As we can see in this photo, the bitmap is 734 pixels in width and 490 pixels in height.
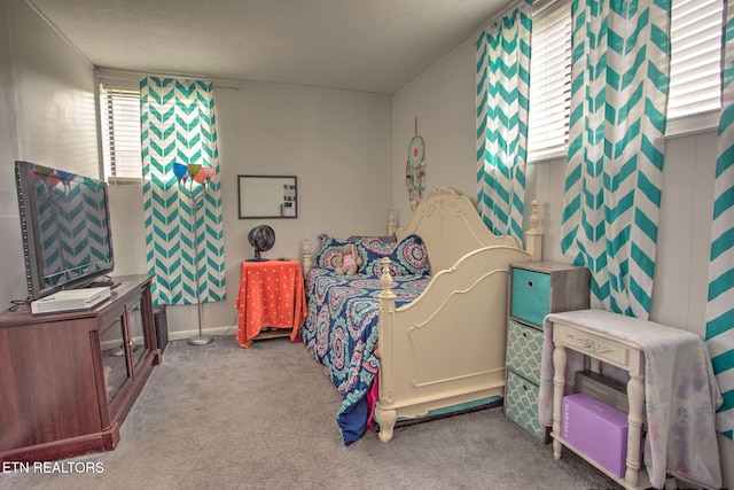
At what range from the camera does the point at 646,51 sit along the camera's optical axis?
67.3 inches

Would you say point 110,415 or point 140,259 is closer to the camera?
point 110,415

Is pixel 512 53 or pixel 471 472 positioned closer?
pixel 471 472

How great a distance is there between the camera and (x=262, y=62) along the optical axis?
11.0 ft

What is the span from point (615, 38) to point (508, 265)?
1198mm

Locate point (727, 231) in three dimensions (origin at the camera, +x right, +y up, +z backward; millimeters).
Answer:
(1327, 51, -1469)

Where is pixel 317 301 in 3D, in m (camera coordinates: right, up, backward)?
(-0.42, -0.47, -3.35)

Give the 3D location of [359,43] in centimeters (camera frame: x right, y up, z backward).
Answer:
(-6, 151, -299)

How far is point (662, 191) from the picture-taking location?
5.62ft

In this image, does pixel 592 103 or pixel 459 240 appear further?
pixel 459 240

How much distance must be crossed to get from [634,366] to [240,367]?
2.57 metres

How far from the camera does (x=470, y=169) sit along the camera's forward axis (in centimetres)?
299

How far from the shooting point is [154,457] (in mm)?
1933

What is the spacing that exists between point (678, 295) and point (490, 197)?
125 cm

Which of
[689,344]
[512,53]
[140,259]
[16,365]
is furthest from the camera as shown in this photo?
[140,259]

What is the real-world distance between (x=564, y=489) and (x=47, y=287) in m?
2.50

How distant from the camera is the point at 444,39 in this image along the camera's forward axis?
2955 mm

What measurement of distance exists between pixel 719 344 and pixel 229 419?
2.34m

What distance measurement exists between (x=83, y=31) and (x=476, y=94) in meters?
2.78

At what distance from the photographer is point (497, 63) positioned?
2.61m

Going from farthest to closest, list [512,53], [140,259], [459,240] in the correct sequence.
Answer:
[140,259] > [459,240] > [512,53]

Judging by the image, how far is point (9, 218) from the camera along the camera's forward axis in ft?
7.08

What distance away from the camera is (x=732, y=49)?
4.72 feet
